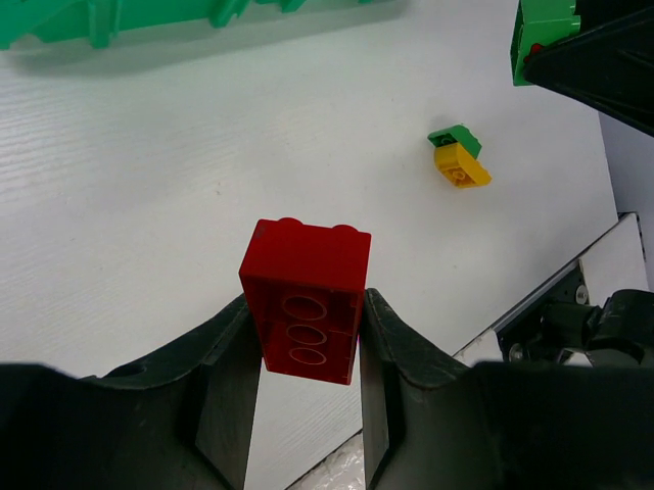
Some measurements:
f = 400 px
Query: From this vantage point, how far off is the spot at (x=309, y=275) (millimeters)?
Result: 98mm
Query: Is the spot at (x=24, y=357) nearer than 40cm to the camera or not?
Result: yes
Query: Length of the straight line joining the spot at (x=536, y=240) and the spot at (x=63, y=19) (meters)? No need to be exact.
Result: 0.54m
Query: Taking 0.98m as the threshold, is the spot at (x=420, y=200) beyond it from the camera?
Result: no
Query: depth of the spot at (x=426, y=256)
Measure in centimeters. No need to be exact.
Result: 43cm
